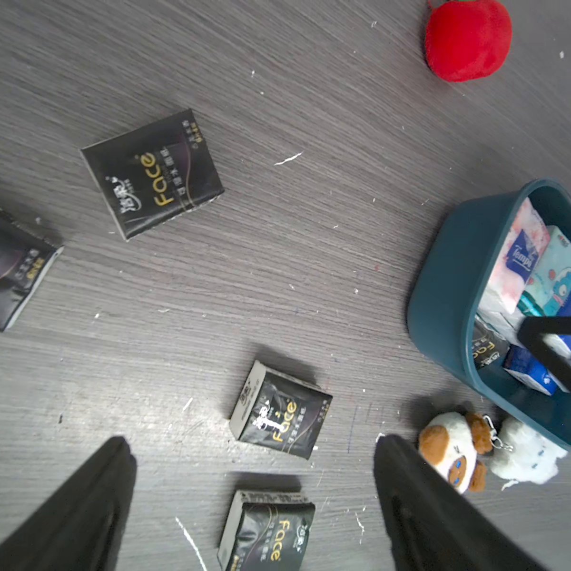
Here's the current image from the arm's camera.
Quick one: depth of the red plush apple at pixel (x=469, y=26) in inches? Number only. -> 9.4
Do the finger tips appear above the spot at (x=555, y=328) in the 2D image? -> no
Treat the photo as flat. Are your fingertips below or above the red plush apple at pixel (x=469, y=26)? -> below
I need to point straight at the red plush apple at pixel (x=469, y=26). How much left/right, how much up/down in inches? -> 6.6 to the right and 5.4 up
